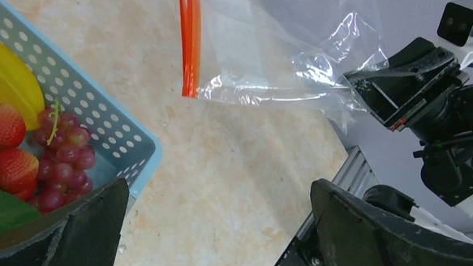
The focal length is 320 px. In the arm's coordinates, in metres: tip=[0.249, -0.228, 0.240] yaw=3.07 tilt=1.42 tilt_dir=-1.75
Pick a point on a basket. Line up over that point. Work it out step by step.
Basket: pixel (129, 152)
Where the gripper would land: (77, 256)
Error right in the picture: about 0.018 m
Error up in the picture: about 0.102 m
Picture right, in the arm's axes = (cos(yaw), sin(yaw)) = (cos(3.07), sin(3.07)) = (-0.997, 0.072)
Picture up, in the arm's axes = (-sin(yaw), cos(yaw)) = (-0.072, -0.997)
Move = error right * picture right + error up * picture up = 0.018 * (-0.997, 0.072) + 0.102 * (-0.072, -0.997) = (-0.025, -0.100) m
Target = tip + move = (0.249, -0.228) + (-0.025, -0.100) = (0.224, -0.328) m
Length of the move = sqrt((-0.025)^2 + (-0.100)^2) = 0.103 m
Lined up before moving (within 0.02 m)? 0.103 >= 0.02, so no
